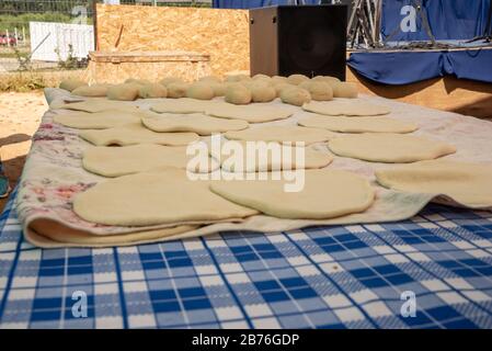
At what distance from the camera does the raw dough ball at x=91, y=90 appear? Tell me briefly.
Its depth is about 1.8 m.
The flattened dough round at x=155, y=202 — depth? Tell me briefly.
The camera is 1.1 m from the flattened dough round at x=155, y=202.
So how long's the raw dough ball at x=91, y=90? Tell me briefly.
I make the raw dough ball at x=91, y=90 about 0.1 m.
